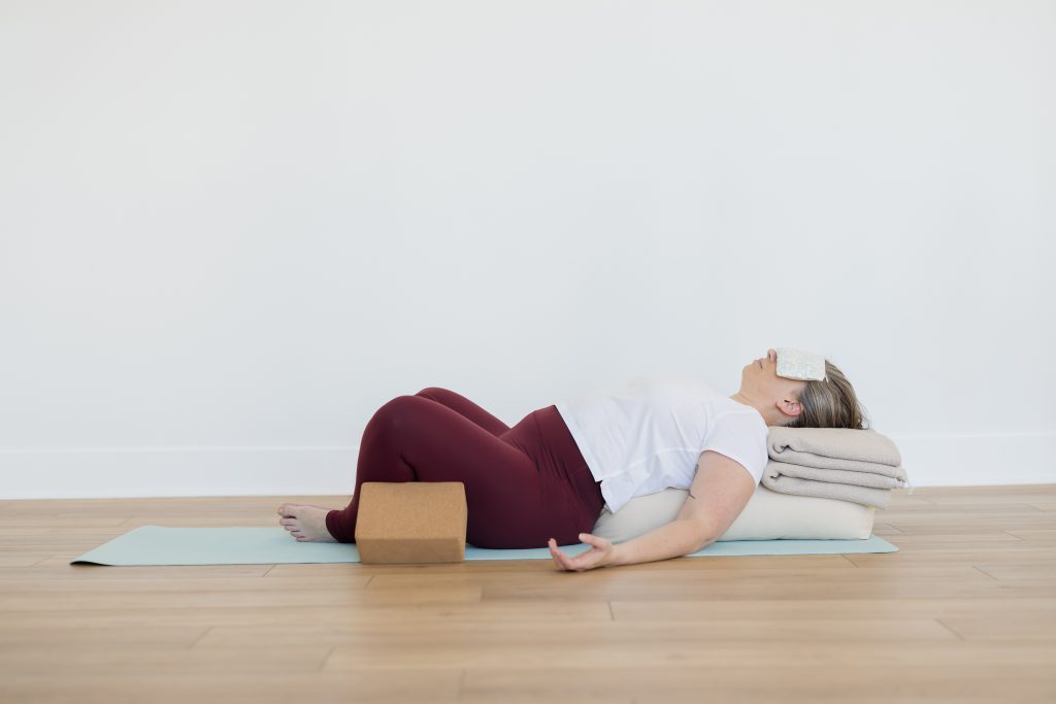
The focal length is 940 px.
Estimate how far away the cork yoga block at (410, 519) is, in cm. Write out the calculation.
Edges: (356, 523), (466, 523)
Real size ≈ 27.4 cm
Apparent size = 466 - 356 = 110 px
Distance from the camera = focal length × real size / apparent size = 940 × 27.4 / 110 = 234.1 cm
